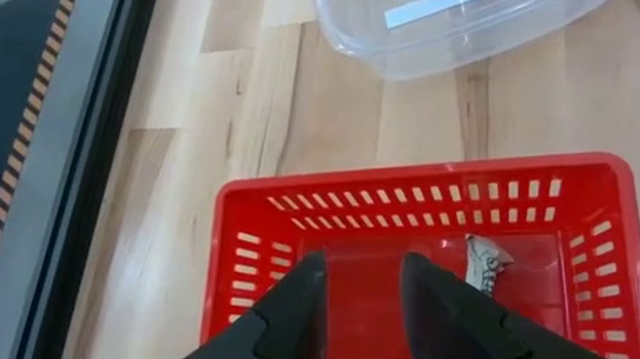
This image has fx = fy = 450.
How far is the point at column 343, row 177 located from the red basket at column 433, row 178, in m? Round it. The distance from the point at column 343, row 177 to the red basket at column 433, row 178 is 0.03 m.
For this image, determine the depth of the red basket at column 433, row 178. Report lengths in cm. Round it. From where the picture was taken, the red basket at column 433, row 178 is about 16 cm away.
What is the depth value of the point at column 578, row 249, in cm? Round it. From where the picture was taken, the point at column 578, row 249 is about 17 cm away.
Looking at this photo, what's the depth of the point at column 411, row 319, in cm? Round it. The point at column 411, row 319 appears at a camera distance of 9 cm.
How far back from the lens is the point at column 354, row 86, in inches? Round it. The camera is separated from the point at column 354, row 86 by 10 in.
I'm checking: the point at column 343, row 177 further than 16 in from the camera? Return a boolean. false
